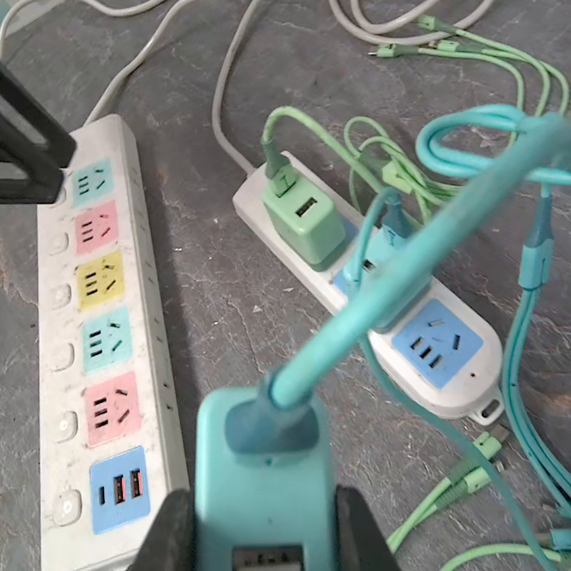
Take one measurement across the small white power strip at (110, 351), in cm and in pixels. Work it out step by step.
Real size ≈ 8.4 cm
Edge pixels: (39, 353), (167, 351)
Apparent size = √((167 − 39)² + (353 − 351)²) = 128 px
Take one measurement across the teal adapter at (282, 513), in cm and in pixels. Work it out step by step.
Real size ≈ 2.4 cm
Edge pixels: (196, 520), (334, 509)
Apparent size = √((334 − 196)² + (520 − 509)²) = 138 px
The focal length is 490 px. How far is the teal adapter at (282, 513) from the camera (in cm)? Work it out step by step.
Distance from the camera = focal length × real size ÷ apparent size = 490 × 2.4 ÷ 138 = 8.5 cm
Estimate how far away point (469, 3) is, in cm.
39.0
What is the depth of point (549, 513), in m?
0.23
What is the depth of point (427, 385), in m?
0.24
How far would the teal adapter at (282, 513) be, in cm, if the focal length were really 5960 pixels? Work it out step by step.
Distance from the camera = focal length × real size ÷ apparent size = 5960 × 2.4 ÷ 138 = 103.7 cm
